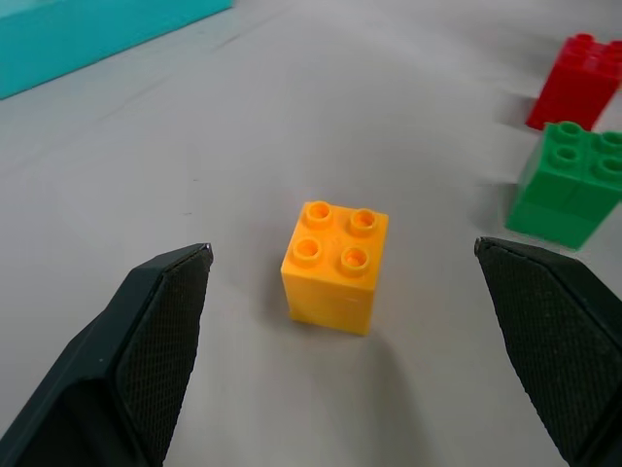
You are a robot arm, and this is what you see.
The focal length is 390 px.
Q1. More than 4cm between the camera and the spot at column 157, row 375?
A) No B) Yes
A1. B) Yes

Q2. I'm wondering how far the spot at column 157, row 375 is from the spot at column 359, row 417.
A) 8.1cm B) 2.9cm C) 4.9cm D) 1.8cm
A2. A) 8.1cm

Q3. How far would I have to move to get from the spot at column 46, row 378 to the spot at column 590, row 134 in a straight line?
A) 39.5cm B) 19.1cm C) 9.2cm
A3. B) 19.1cm

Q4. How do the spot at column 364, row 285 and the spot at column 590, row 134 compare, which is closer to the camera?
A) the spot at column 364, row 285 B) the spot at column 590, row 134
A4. A) the spot at column 364, row 285

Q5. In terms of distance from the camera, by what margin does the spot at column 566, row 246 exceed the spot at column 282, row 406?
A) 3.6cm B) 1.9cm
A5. A) 3.6cm

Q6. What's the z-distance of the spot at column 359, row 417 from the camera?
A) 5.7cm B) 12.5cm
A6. B) 12.5cm

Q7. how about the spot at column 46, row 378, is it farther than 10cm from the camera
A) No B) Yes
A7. A) No

